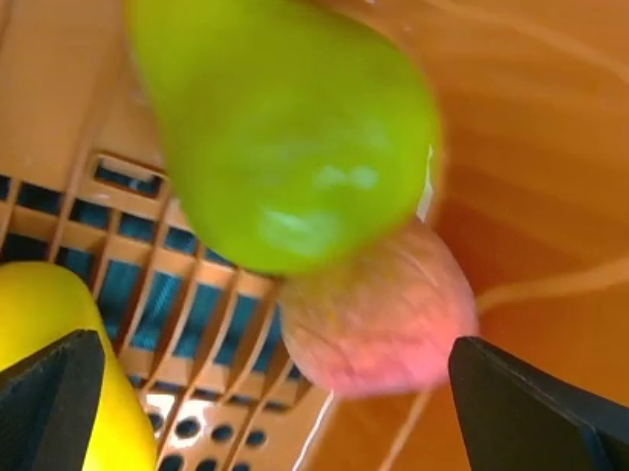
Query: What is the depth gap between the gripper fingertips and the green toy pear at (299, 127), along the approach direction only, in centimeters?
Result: 3.7 centimetres
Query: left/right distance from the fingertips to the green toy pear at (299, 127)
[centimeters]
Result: Right: 0.6 centimetres
